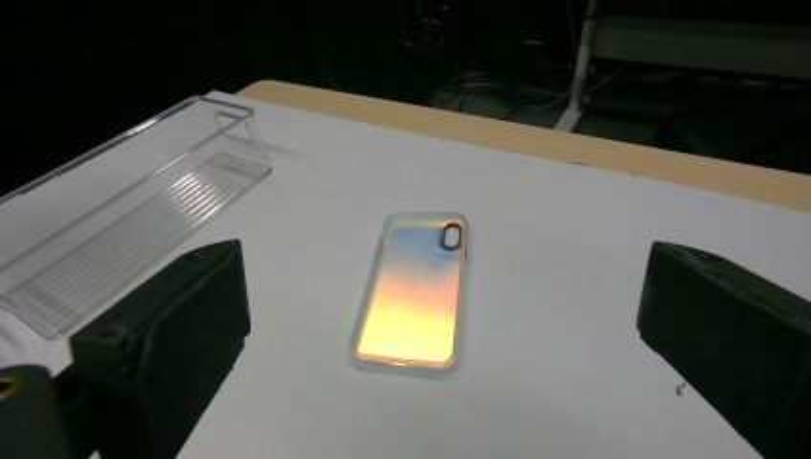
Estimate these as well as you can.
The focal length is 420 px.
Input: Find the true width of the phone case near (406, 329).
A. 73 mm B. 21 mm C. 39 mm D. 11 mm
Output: A
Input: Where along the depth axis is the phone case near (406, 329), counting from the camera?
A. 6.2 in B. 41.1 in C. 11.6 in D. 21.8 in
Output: C
